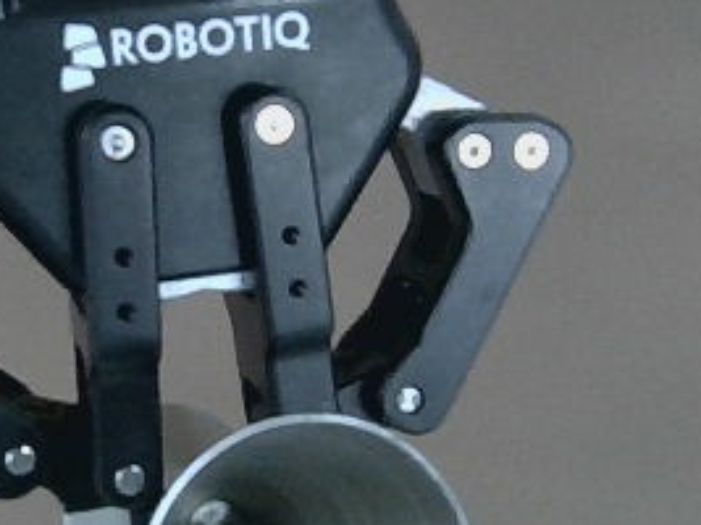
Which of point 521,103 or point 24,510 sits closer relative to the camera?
point 24,510

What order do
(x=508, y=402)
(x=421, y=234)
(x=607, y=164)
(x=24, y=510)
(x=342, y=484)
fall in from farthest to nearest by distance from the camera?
(x=607, y=164) → (x=508, y=402) → (x=24, y=510) → (x=421, y=234) → (x=342, y=484)

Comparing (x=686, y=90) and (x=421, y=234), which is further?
(x=686, y=90)

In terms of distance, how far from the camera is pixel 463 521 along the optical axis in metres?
0.155

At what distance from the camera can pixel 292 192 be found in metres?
0.183

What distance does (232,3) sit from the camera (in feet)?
0.588

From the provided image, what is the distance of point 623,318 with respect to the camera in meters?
0.501

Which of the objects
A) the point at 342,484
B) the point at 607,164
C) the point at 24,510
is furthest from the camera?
the point at 607,164

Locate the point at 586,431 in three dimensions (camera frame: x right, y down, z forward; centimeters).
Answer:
(9.1, 6.6, 48.6)

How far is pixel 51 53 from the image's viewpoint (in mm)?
172

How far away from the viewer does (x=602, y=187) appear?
0.515 meters

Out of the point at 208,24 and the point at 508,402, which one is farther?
the point at 508,402

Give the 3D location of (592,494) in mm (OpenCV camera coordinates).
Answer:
(92, 89, 479)

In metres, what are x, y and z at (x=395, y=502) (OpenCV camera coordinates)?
(0.006, 0.032, 0.165)

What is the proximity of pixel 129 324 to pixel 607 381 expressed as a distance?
0.342 metres

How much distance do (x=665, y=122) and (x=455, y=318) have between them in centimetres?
35.3

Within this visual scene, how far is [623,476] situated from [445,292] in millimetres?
308

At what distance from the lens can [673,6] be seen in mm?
544

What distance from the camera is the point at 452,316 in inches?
7.87

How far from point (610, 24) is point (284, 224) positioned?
1.259 feet

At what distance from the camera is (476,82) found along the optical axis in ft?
1.702

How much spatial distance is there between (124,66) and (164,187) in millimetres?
19
